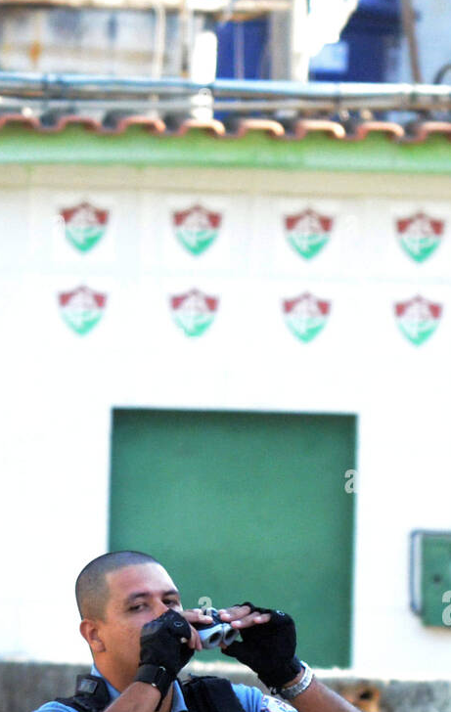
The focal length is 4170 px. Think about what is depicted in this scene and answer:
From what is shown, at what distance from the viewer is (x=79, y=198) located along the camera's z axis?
1988 centimetres

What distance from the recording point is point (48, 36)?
2374 centimetres

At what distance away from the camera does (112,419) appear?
20136mm

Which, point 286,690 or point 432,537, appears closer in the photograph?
point 286,690

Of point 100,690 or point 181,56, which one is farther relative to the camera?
point 181,56

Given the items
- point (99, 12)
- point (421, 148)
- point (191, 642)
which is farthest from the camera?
point (99, 12)

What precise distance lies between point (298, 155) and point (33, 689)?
3018mm

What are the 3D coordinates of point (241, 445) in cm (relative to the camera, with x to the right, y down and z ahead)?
(8, 43, 2026)

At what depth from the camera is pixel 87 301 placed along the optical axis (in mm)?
19876

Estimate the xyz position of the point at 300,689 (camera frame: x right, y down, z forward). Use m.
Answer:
(0.16, 0.73, 9.13)

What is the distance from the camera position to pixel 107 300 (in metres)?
19.9

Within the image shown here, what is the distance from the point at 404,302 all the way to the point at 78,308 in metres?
1.59

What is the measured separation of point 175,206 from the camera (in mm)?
19977

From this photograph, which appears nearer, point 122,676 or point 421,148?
point 122,676

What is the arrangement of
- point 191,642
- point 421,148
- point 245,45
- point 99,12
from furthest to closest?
point 245,45 → point 99,12 → point 421,148 → point 191,642

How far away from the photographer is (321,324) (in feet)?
65.9

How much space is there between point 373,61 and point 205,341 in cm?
865

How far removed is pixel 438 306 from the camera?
20180mm

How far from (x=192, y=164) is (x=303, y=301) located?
1.14 meters

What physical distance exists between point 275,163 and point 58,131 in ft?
3.45

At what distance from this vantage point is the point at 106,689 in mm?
9265

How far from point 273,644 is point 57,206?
11.0 metres

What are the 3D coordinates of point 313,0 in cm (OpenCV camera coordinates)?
(51, -206, 2424)
